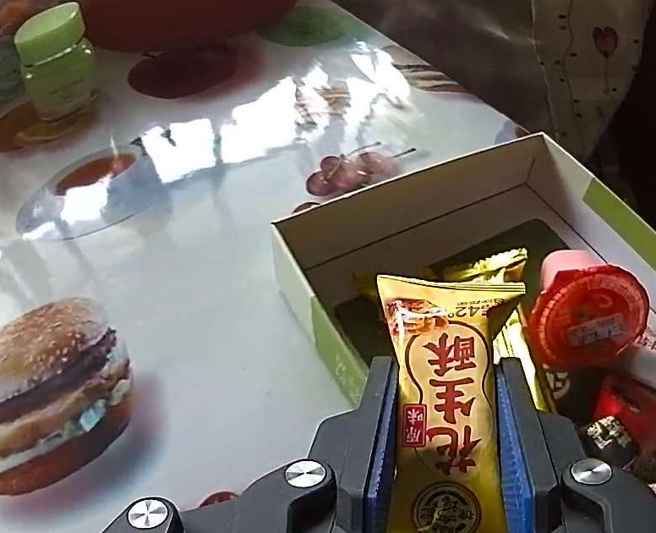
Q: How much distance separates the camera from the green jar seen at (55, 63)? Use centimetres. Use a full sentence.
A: The green jar seen at (55, 63) appears at a camera distance of 28.7 cm.
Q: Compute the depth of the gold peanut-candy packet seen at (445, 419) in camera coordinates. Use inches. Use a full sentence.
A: Relative to the camera, the gold peanut-candy packet seen at (445, 419) sits at a depth of 4.0 in.
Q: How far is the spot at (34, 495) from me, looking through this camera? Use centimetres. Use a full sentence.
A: The distance between the lens and the spot at (34, 495) is 16.4 cm.
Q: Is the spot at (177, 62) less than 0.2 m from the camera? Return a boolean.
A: False
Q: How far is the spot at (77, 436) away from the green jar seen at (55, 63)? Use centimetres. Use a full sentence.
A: The distance separating the spot at (77, 436) and the green jar seen at (55, 63) is roughly 23.4 cm.
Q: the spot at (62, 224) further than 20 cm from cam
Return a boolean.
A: True
